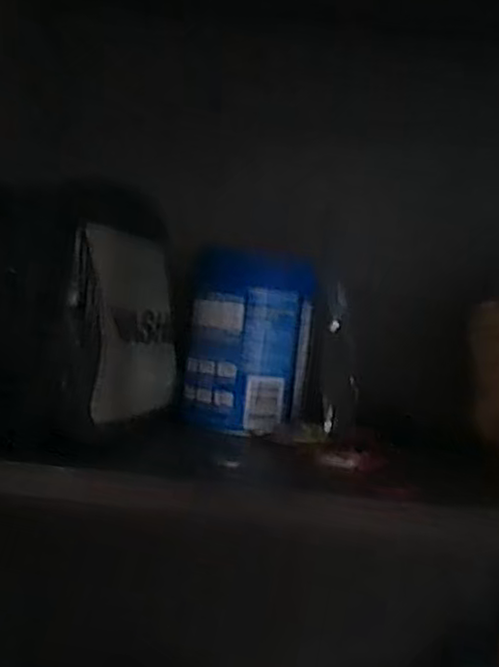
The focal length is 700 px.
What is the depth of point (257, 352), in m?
0.521
